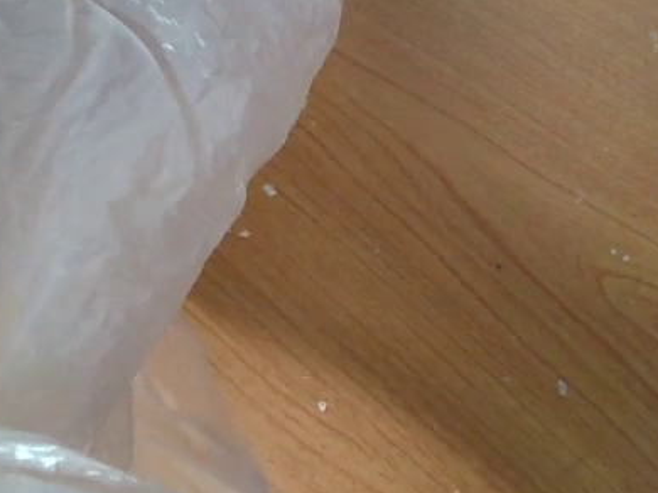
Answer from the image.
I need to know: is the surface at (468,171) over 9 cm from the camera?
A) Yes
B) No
A
